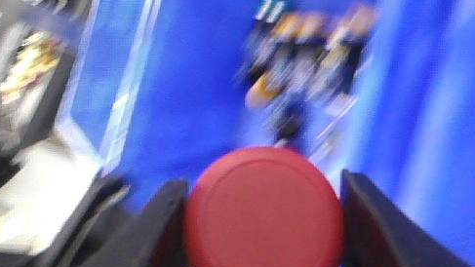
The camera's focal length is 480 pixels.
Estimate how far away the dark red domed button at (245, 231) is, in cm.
10.3
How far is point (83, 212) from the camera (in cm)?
23.5
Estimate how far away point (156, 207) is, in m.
0.097
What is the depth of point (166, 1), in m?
0.616
